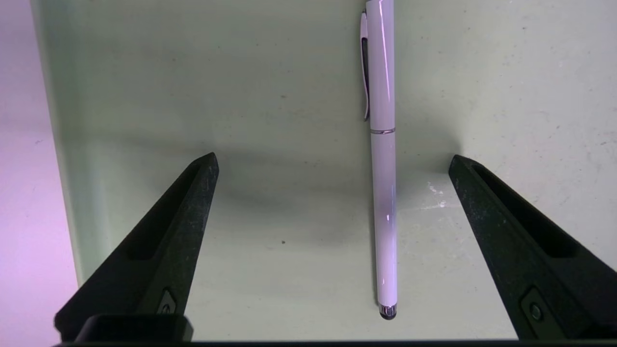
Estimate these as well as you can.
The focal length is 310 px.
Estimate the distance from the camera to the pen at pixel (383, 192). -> 4.9 inches.
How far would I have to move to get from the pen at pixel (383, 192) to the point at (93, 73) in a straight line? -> 4.8 inches.
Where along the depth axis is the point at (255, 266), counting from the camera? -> 5.7 inches.
